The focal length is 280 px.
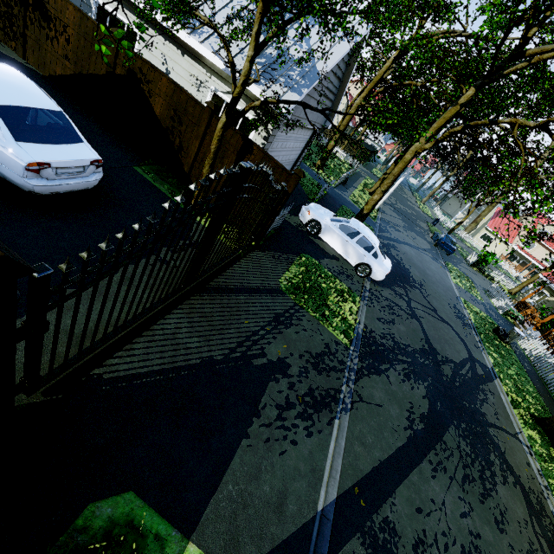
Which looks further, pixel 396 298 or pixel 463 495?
pixel 396 298

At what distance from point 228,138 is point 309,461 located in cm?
785

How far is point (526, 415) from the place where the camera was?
10.6m

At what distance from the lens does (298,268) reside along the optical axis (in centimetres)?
921

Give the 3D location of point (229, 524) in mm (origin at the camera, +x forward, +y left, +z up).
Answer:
(3584, 610, -3198)

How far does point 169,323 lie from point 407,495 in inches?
223

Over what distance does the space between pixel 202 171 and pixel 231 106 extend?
181cm

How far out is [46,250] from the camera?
4738 millimetres

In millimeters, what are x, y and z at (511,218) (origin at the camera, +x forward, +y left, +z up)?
(48844, -41288, 10303)

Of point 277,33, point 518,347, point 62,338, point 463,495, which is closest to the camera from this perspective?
point 62,338

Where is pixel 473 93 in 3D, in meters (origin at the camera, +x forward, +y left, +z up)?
(11.76, -8.32, 7.77)

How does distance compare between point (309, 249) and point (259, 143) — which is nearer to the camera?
point (259, 143)

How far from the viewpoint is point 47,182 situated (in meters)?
5.01

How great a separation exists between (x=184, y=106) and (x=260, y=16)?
2.98 meters

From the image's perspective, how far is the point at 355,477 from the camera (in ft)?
16.7

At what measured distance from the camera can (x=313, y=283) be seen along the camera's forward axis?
359 inches

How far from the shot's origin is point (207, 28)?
838 centimetres

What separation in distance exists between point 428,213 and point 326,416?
47.8m

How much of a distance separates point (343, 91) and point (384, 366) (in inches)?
444

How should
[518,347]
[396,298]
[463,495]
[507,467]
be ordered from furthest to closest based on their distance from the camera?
[518,347] > [396,298] > [507,467] > [463,495]

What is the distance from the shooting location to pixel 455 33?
1753cm

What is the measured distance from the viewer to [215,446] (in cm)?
411

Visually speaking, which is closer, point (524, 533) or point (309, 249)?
point (524, 533)
